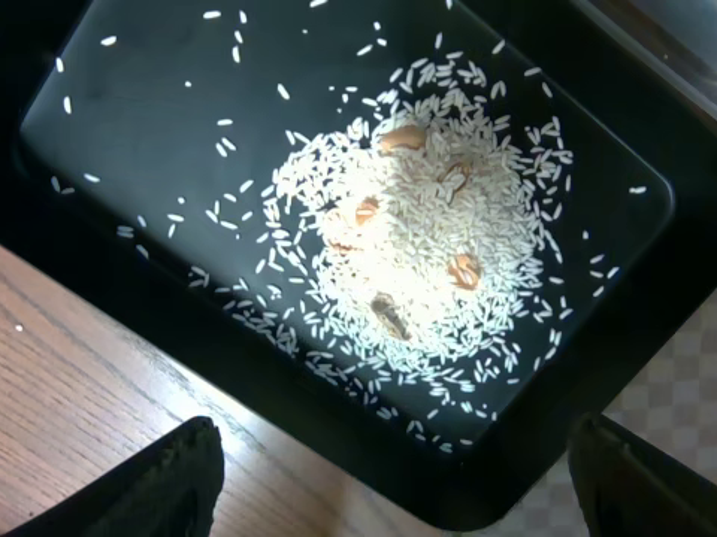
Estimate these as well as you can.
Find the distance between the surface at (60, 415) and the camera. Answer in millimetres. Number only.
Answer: 243
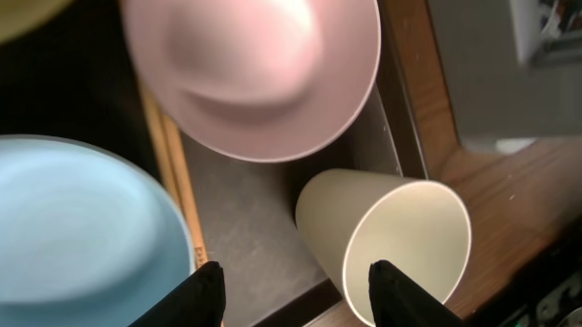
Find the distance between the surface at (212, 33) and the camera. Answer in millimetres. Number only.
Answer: 178
